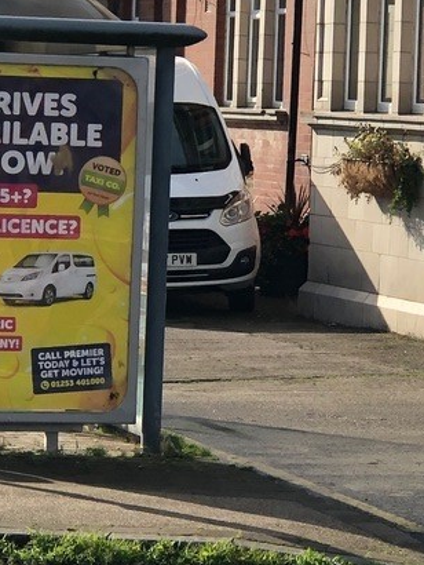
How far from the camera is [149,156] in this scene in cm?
1166

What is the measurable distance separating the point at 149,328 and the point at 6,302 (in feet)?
2.65

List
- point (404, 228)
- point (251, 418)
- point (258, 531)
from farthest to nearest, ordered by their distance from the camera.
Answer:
point (404, 228)
point (251, 418)
point (258, 531)

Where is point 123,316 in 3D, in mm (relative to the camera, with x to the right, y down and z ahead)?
(-487, 185, 11731)

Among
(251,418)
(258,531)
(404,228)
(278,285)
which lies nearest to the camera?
(258,531)

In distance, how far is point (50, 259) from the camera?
1150 cm

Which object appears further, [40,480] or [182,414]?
[182,414]

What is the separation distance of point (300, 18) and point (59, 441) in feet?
44.5

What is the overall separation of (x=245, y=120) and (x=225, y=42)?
1.56 m

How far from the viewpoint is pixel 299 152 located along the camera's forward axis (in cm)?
2541

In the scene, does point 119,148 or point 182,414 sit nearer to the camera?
point 119,148

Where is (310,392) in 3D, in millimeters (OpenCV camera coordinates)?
(736, 819, 15964)

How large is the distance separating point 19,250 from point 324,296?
1055cm

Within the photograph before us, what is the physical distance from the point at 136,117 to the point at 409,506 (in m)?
2.53

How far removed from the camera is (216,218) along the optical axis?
71.7 ft

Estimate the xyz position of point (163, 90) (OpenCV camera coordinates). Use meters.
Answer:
(-0.27, -1.05, 11.69)

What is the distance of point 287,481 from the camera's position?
37.8ft

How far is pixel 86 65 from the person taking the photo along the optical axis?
1139 cm

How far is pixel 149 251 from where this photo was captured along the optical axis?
1170 cm

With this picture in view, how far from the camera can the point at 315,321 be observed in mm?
21857

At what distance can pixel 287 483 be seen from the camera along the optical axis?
11.5 meters

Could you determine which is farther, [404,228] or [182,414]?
[404,228]

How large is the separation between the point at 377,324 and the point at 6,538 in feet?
37.8
